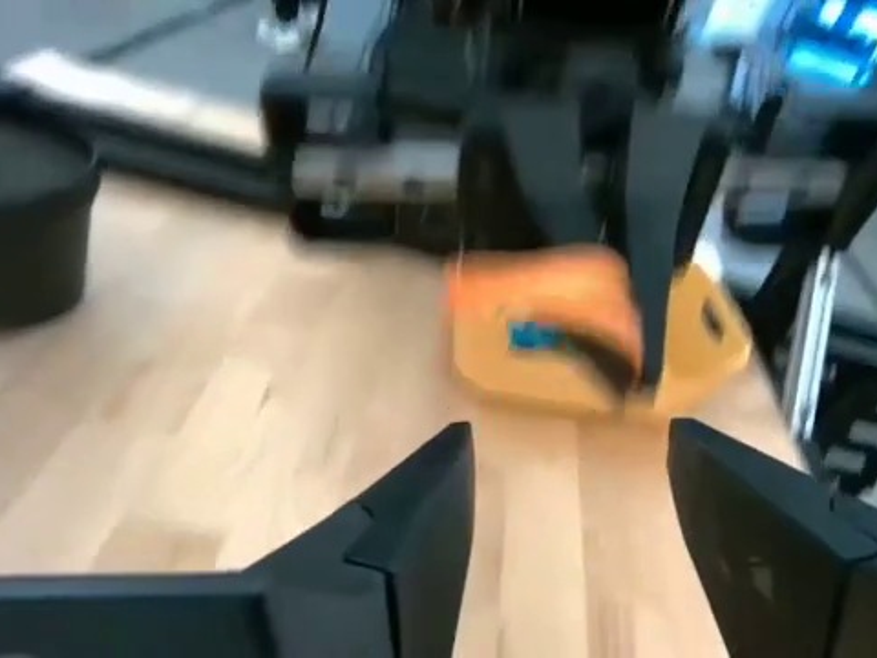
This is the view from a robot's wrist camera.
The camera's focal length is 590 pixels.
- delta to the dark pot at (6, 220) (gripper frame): Left 26 cm, then up 1 cm, then forward 19 cm
